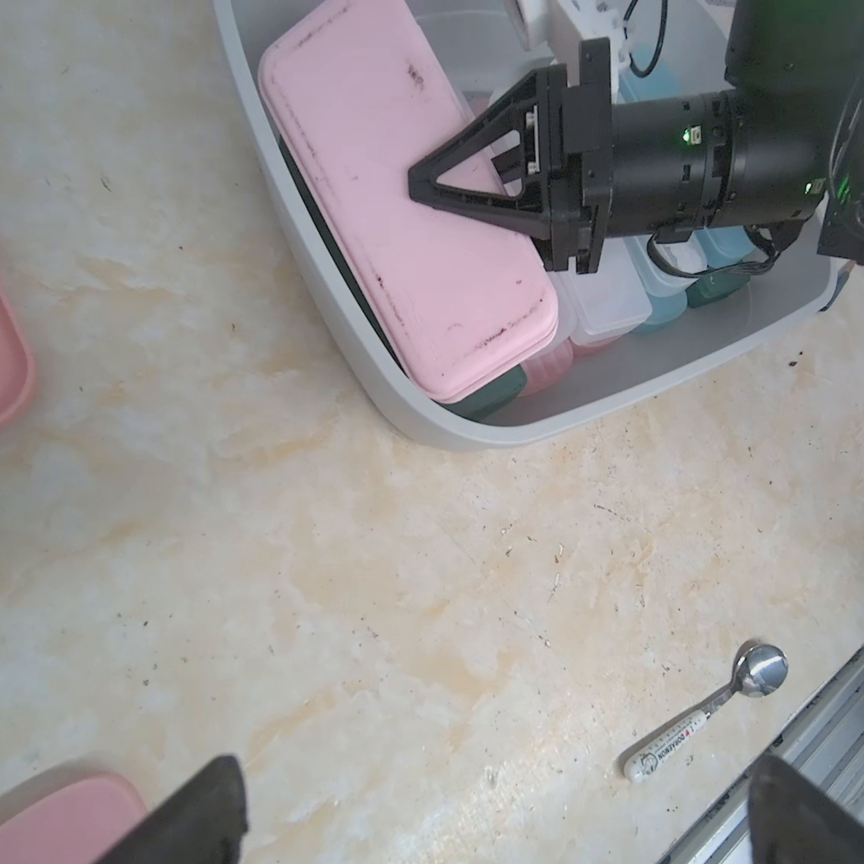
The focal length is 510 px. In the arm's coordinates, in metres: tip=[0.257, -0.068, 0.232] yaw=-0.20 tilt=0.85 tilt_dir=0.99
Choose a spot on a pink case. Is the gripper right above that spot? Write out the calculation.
Pink case: at (359, 96)
Spot straight below the gripper: (327, 688)
Gap right in the image ≈ -0.021 m, ignoring height (the point only appears right of the landing spot because of the viewpoint)
Gap up in the image ≈ 0.275 m
Image right, in the arm's axes = (cos(yaw), sin(yaw)) = (cos(-0.20), sin(-0.20)) = (0.980, -0.199)
Image up, in the arm's axes = (-sin(yaw), cos(yaw)) = (0.199, 0.980)
Move = gap right × image right + gap up × image up = -0.021 × (0.980, -0.199) + 0.275 × (0.199, 0.980) = (0.034, 0.274) m
Target = tip + move = (0.257, -0.068) + (0.034, 0.274) = (0.291, 0.206) m
Length of the move = √(0.034² + 0.274²) = 0.276 m
Lined up (within 0.02 m)? 0.276 ≥ 0.02, so no
